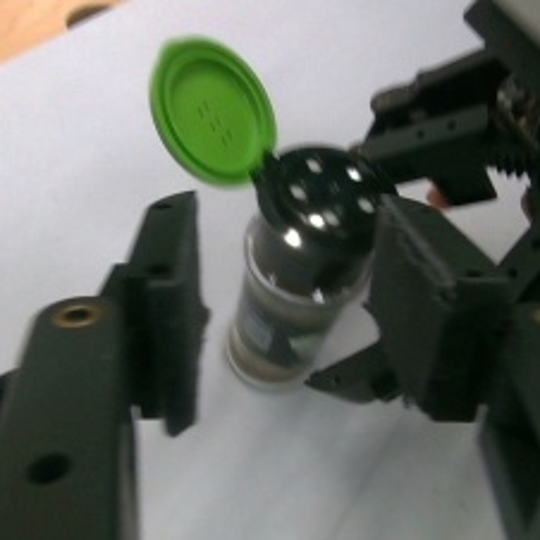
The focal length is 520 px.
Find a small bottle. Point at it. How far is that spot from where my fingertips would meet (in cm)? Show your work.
Where the fingertips would meet: pixel (278, 264), depth: about 10.8 cm
Small bottle: pixel (309, 232), depth: about 13.5 cm
Forward = object depth - fingertip depth = 13.5 - 10.8 = 2.7 cm
Right of the fingertips: about 0.9 cm
Down from the fingertips: about -0.9 cm
Straight-line distance = sqrt(forward^2 + right^2 + down^2) = sqrt(2.7^2 + 0.9^2 + (-0.9)^2) = 3.0 cm
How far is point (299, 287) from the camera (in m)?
0.15
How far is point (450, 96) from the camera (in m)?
0.16
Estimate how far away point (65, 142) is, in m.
0.28
